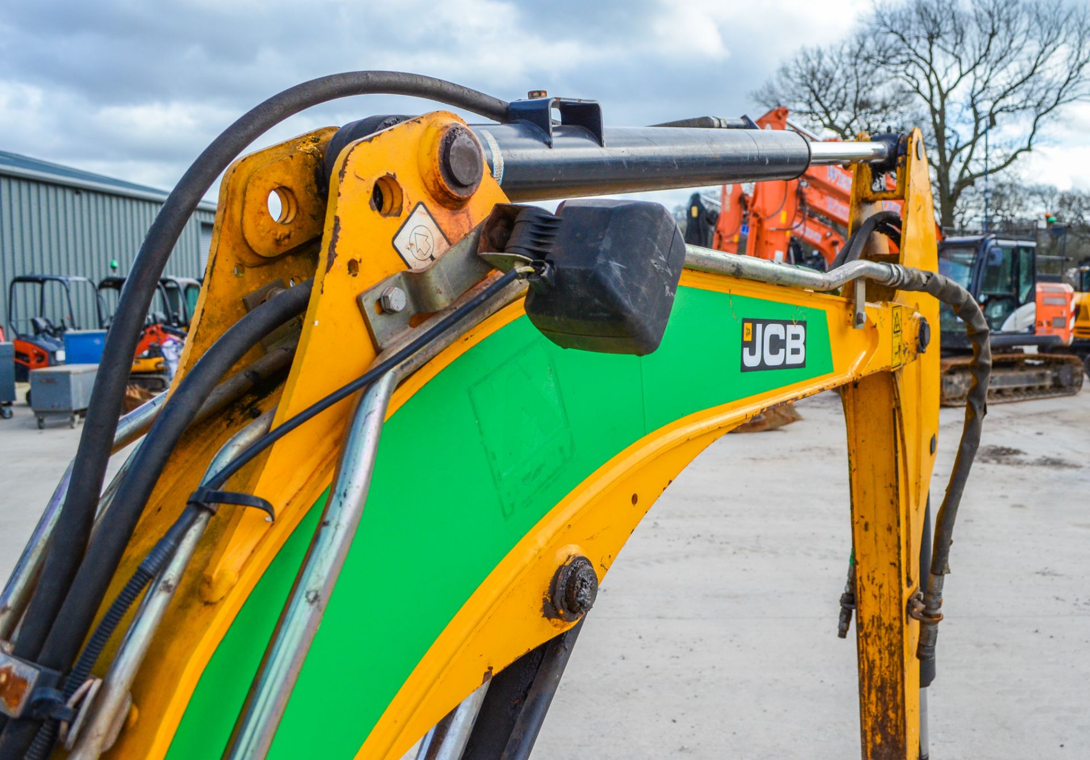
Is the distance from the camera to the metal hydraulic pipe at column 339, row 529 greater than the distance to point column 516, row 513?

no

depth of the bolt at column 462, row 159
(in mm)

about 1099 mm

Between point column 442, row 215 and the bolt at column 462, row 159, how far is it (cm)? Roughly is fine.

about 5 cm

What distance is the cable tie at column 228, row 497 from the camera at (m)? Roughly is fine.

about 0.99 m

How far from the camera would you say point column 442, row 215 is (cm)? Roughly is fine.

about 110 cm

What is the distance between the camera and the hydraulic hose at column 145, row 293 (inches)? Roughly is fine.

about 43 in

